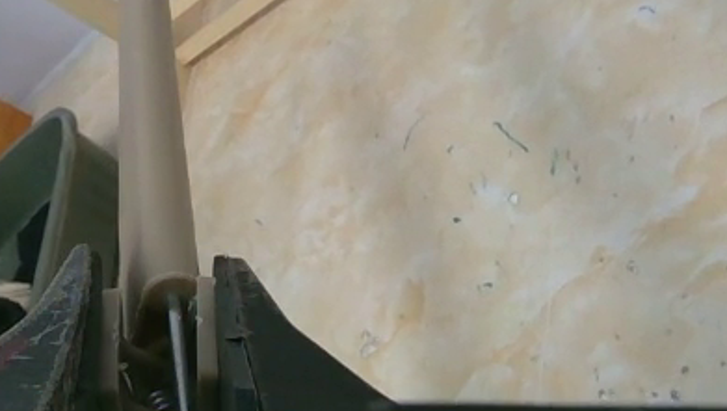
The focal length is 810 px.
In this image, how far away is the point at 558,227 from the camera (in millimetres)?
302

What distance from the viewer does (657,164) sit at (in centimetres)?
28.6

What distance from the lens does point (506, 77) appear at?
35.0cm

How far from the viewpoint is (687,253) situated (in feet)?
0.873

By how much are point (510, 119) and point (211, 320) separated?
23.1 cm

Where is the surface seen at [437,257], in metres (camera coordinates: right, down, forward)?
(0.027, 0.020, 0.333)

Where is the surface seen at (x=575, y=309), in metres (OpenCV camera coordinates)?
(0.067, 0.033, 0.283)

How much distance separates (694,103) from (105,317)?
22.5 cm

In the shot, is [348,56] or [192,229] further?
[348,56]

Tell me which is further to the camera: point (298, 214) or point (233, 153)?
point (233, 153)

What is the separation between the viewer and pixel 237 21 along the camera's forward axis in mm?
537

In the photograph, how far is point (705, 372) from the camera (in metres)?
0.249

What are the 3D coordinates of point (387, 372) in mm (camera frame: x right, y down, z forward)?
(8, 65, 326)

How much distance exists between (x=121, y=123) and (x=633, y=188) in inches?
7.32

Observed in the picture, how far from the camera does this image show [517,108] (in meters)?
0.338

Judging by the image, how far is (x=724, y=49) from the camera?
287 millimetres

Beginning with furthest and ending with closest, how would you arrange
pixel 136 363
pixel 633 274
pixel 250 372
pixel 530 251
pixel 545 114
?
pixel 545 114
pixel 530 251
pixel 633 274
pixel 136 363
pixel 250 372

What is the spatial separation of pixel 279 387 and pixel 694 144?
227 mm

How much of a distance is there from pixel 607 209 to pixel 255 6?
310 millimetres

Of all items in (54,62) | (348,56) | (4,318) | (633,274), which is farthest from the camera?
(54,62)

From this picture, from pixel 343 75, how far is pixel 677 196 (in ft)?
0.666

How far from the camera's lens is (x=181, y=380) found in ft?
0.403
